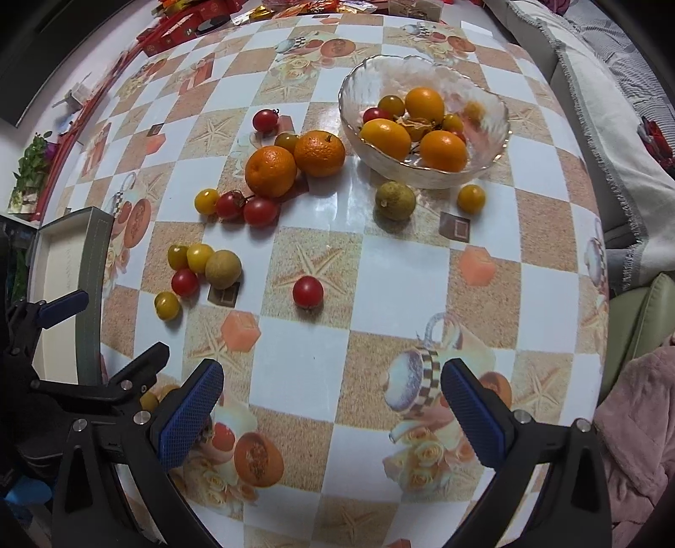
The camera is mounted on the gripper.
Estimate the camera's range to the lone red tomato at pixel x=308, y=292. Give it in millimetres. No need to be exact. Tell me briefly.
159 millimeters from the camera.
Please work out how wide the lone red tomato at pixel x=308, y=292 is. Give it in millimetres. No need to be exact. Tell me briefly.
19 millimeters wide.
